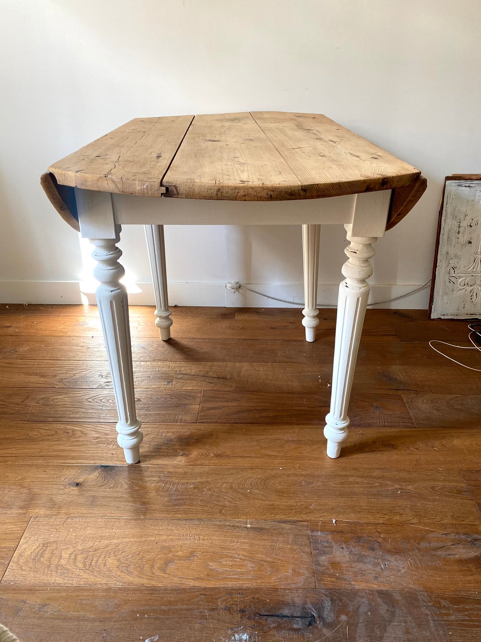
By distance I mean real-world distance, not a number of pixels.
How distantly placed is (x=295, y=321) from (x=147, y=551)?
1114mm

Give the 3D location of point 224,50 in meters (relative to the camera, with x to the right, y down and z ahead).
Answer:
(-0.05, -0.93, 1.54)

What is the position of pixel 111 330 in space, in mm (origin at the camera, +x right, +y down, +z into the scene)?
(-284, 21, 983)

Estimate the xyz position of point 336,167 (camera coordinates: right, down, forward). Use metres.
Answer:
(0.18, -0.29, 0.84)

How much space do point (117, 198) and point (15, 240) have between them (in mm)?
1223

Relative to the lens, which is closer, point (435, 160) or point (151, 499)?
point (151, 499)

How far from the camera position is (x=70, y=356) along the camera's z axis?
5.26 feet

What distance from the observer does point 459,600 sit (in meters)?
0.83

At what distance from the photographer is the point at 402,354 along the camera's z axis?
1.61m

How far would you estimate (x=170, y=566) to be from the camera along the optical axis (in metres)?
0.89

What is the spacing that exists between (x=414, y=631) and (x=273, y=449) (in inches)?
19.9

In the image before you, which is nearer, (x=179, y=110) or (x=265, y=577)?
(x=265, y=577)

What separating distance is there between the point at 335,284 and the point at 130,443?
3.75 ft

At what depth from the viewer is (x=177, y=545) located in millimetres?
934

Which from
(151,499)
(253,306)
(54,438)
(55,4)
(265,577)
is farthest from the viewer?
(253,306)

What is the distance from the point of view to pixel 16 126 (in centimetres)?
167

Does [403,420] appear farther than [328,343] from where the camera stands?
No

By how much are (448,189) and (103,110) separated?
1316 mm

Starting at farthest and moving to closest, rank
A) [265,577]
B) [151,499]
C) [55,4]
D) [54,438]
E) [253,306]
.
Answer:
[253,306] > [55,4] > [54,438] > [151,499] > [265,577]

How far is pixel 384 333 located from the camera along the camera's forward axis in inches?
68.7

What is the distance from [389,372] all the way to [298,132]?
82 centimetres

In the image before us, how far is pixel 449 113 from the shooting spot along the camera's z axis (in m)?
1.60

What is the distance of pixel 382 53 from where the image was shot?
1529 mm
